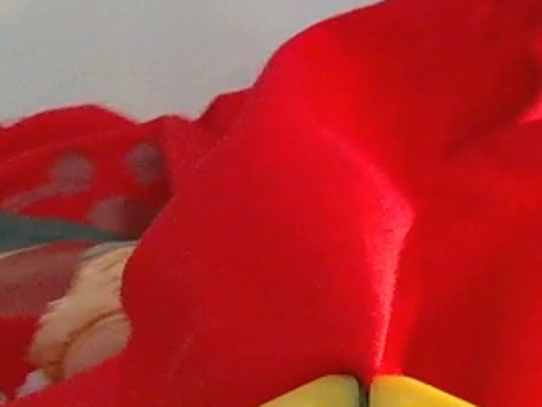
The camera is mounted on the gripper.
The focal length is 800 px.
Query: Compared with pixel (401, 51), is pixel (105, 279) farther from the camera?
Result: Yep
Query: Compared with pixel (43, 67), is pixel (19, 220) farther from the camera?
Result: Nope
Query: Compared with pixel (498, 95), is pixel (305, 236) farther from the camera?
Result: Nope
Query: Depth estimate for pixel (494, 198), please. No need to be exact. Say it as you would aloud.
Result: Six inches
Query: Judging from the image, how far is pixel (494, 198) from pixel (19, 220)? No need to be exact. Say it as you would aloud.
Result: Eight inches
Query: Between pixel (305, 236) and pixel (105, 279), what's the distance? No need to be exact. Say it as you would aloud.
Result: Six inches
